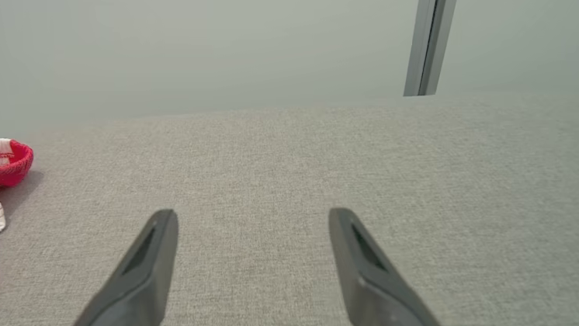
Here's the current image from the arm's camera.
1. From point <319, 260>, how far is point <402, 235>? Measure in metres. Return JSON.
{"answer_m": 0.054}
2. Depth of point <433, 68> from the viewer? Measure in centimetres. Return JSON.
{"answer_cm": 73.2}
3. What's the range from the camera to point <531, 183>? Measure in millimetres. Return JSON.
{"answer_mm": 272}
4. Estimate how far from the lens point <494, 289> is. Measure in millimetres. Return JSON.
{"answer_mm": 197}
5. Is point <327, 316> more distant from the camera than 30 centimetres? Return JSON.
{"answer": false}
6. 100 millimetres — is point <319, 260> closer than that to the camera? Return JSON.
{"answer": false}
